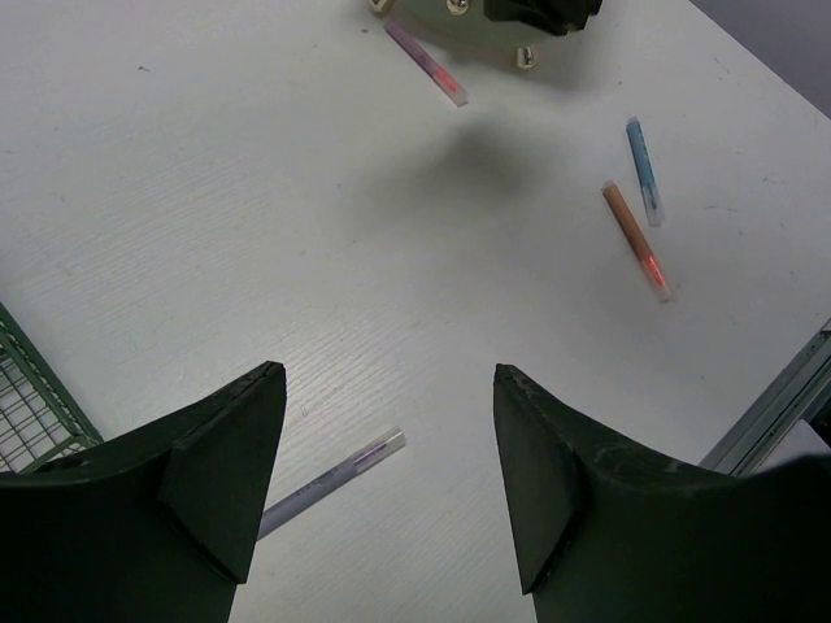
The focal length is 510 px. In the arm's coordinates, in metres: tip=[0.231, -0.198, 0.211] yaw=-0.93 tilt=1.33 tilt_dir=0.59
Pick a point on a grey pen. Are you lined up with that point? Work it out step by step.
Grey pen: pixel (370, 454)
Going straight down, the gripper lands at: (339, 472)
Gap right in the image ≈ 0.019 m
Gap up in the image ≈ 0.012 m
Image right, in the arm's axes = (cos(yaw), sin(yaw)) = (cos(-0.93), sin(-0.93)) = (0.598, -0.802)
Image up, in the arm's axes = (-sin(yaw), cos(yaw)) = (0.802, 0.598)
Move = gap right × image right + gap up × image up = 0.019 × (0.598, -0.802) + 0.012 × (0.802, 0.598) = (0.021, -0.008) m
Target = tip + move = (0.231, -0.198) + (0.021, -0.008) = (0.252, -0.206) m
Distance to move = √(0.021² + (-0.008)²) = 0.022 m
Lined up (within 0.02 m)? 0.022 ≥ 0.02, so no
